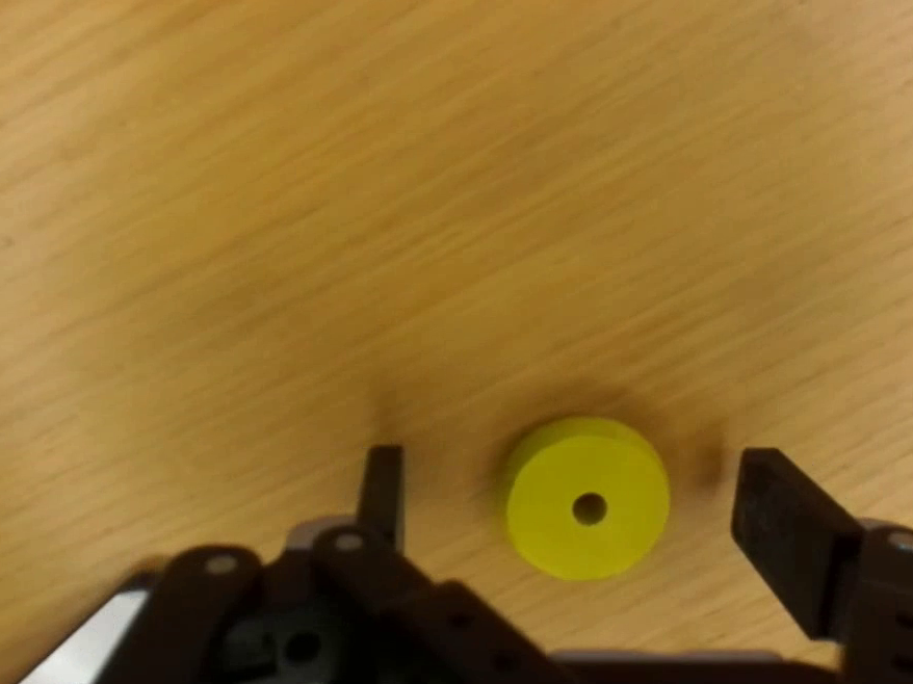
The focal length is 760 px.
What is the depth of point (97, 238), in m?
0.15
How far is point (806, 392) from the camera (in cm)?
16.3
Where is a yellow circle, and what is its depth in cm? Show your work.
Location: (553, 535)
Edges: (502, 507), (670, 489)
Size in pixels = sqrt((670 - 502)^2 + (507 - 489)^2) = 169 px
True size: about 3.5 cm
Distance from the camera = focal length * true size / size in pixels = 760 * 3.5 / 169 = 15.7 cm
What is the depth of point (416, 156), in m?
0.14
